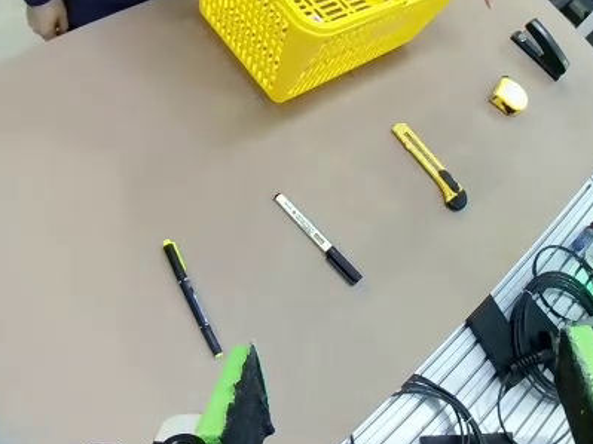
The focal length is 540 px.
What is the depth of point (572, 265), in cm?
95.9
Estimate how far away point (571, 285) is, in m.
0.920
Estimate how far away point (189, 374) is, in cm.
48.9
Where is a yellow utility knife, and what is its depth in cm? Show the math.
Position in the image: (455, 198)
Endpoints: (401, 124), (461, 207)
Span in the image = sqrt((461 - 401)**2 + (207 - 124)**2) = 102 px
True span ~ 14.0 cm
Depth = focal length * true span / span in the image = 540 * 14.0 / 102 = 74.1 cm
